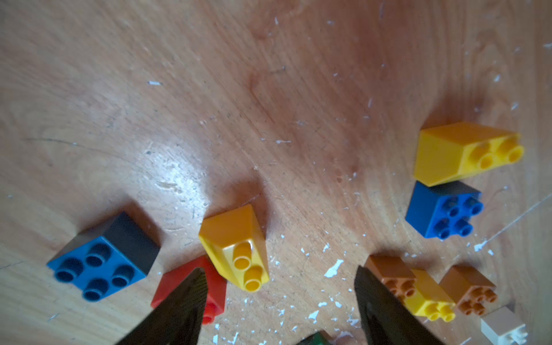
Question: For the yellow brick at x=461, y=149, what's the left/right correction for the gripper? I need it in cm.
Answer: Probably 9.2 cm to the right.

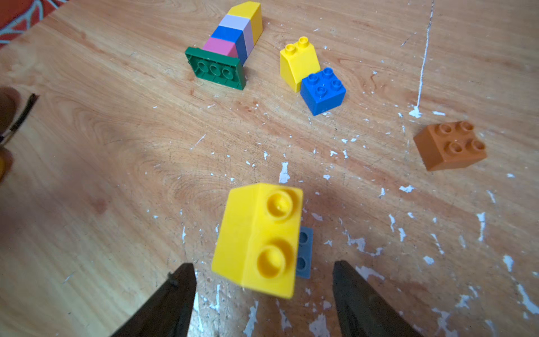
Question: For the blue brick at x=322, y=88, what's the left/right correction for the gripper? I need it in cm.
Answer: Probably 5.4 cm to the right.

